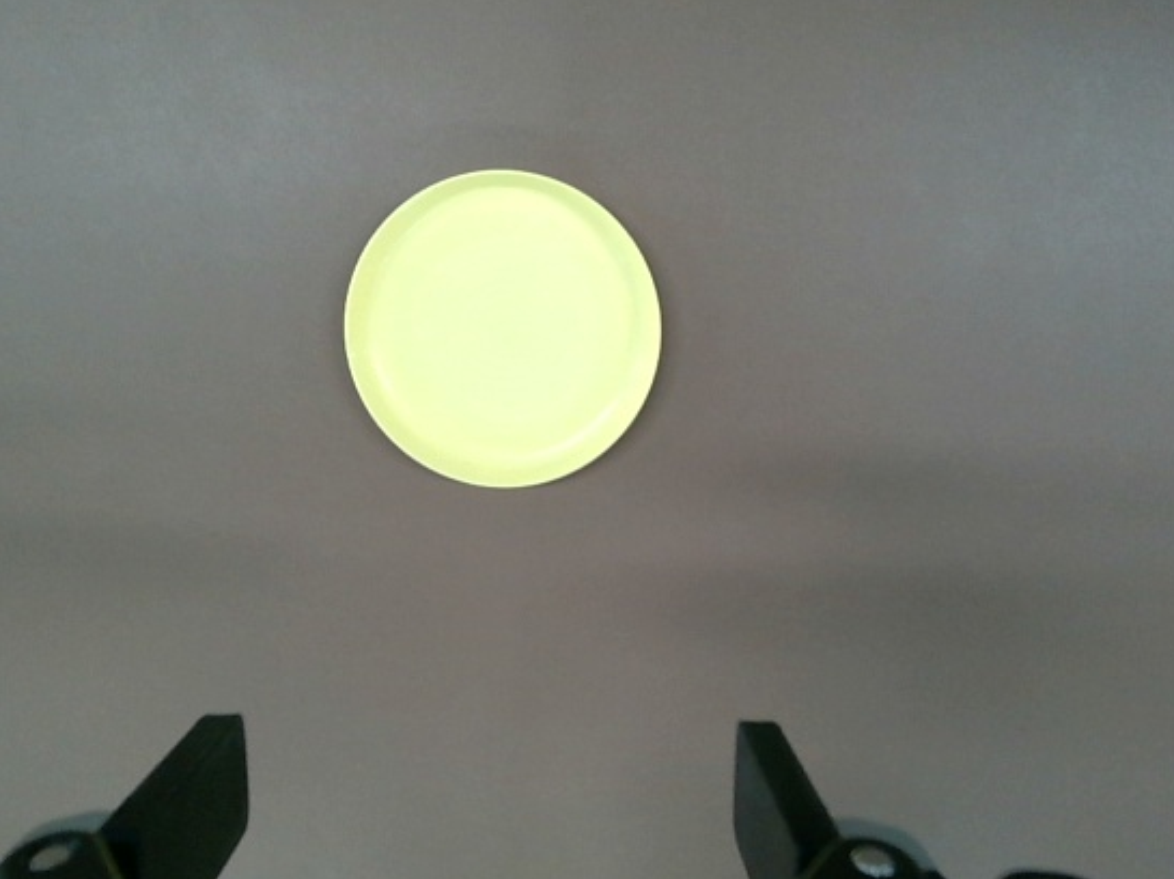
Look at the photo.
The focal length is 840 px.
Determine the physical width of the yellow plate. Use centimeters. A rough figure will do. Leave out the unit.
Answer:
19
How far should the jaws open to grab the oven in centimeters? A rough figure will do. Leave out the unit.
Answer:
no oven in this image
